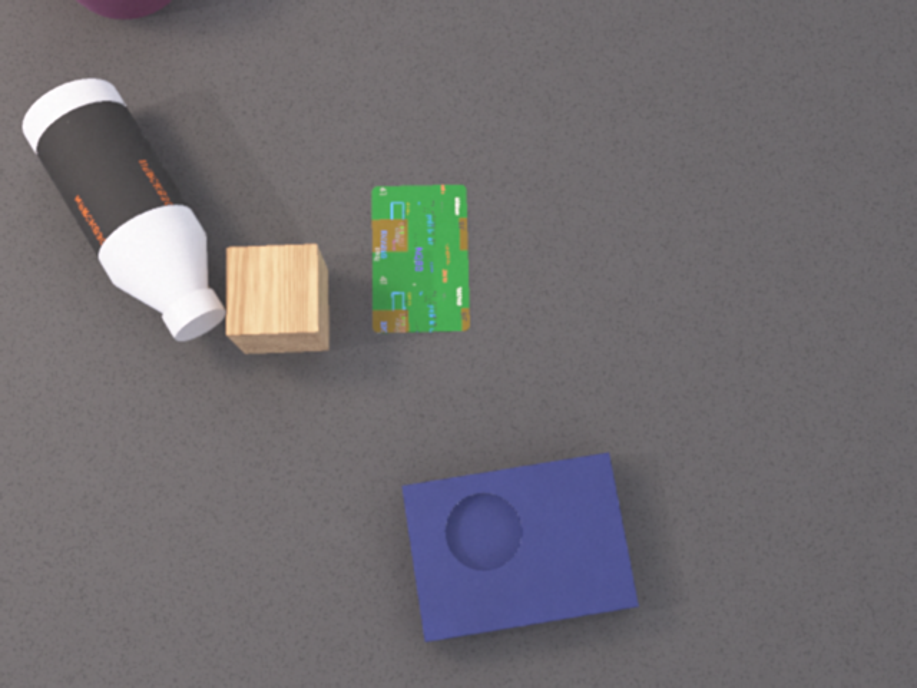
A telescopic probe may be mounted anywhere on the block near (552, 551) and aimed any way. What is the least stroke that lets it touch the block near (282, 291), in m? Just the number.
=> 0.087
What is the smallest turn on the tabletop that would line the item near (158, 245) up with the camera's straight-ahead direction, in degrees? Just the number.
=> 32
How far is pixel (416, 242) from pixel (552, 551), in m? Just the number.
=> 0.187
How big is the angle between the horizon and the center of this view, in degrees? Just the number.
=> 78
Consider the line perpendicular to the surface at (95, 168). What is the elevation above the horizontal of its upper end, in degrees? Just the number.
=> 86
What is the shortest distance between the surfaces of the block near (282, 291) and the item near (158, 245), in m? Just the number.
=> 0.005
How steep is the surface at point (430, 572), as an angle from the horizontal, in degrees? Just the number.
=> 0
